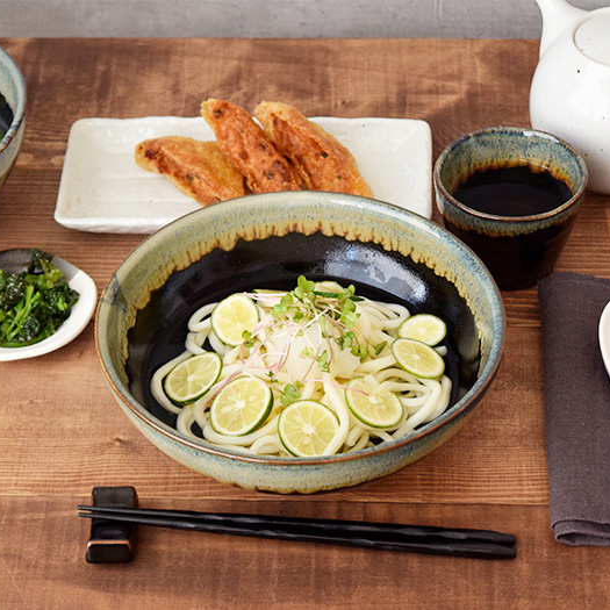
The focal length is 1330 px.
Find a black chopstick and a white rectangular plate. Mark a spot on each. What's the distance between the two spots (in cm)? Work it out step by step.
Black chopstick: pixel (325, 530), depth ≈ 63.3 cm
White rectangular plate: pixel (156, 196), depth ≈ 82.7 cm
Gap across the image ≈ 20.3 cm
Depth gap = 82.7 − 63.3 = 19.4 cm
Straight-line distance = √(gap across the image² + depth gap²) = √(20.3² + 19.4²) = 28.1 cm
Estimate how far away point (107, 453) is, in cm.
68.7
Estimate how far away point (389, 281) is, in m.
0.726
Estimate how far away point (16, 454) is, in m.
0.687
